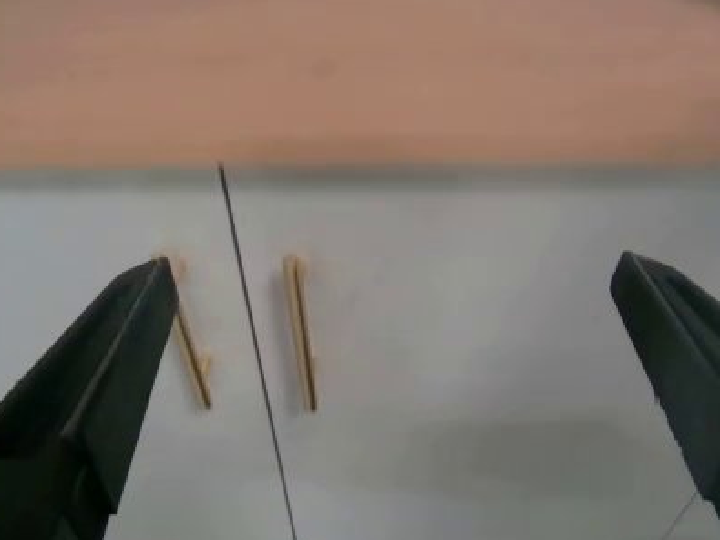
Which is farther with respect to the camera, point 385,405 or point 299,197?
point 385,405

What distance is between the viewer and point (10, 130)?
0.310 meters

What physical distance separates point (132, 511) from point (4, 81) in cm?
45.2

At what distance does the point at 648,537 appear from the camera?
0.652 m

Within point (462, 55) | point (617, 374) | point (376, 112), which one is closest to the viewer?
point (376, 112)

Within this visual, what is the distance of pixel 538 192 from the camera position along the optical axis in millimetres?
331

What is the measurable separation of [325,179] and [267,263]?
7.3 cm

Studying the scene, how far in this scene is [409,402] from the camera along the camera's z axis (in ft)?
1.550

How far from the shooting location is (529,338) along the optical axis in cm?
41.8

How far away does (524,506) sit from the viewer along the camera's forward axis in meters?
0.601

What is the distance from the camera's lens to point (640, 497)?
584 mm

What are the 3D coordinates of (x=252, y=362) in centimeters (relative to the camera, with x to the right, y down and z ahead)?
(-8.2, 6.9, 43.9)

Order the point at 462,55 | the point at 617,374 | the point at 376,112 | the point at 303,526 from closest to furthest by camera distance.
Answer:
the point at 376,112 → the point at 462,55 → the point at 617,374 → the point at 303,526

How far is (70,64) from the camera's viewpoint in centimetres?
37.7

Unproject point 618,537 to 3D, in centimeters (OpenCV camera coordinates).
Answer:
(28.9, 30.0, 65.5)

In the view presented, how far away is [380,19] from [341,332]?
0.227m

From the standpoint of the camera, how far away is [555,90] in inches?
13.27

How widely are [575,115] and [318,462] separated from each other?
1.241 ft

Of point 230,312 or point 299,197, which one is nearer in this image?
point 299,197

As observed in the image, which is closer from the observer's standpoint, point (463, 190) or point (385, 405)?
point (463, 190)

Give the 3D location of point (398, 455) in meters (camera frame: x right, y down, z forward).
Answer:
(0.032, 0.168, 0.531)

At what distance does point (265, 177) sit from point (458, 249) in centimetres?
12.2

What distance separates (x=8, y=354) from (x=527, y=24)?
1.464 feet
